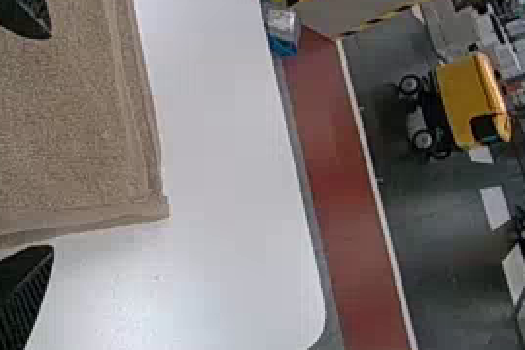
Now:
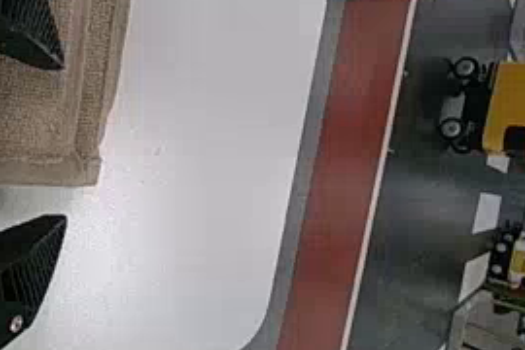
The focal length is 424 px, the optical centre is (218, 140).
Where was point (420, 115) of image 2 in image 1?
[391, 139]
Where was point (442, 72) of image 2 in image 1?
[392, 96]
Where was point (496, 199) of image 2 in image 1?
[497, 190]
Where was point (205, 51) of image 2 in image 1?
[203, 115]
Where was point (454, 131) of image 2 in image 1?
[426, 141]
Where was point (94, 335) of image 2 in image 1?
[203, 345]
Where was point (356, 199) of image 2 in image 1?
[370, 235]
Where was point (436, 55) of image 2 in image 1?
[380, 83]
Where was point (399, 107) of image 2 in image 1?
[369, 139]
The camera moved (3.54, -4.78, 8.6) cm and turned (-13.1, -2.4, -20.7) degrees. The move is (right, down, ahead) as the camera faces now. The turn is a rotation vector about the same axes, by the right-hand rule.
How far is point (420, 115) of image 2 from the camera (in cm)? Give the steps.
In image 1: (391, 139)
Lens distortion: small
With the camera's turn undone = (391, 139) rotated by (13.1, 2.4, 20.7) degrees = (420, 109)
Disparity in y = 109 - 115 = -6 px, too small to triangulate
Depth ≈ 323.9 cm
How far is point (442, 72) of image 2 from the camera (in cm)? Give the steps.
In image 1: (392, 96)
Lens distortion: small
With the camera's turn undone = (392, 96) rotated by (13.1, 2.4, 20.7) degrees = (442, 67)
Disparity in y = 67 - 72 = -5 px, too small to triangulate
Depth ≈ 350.9 cm
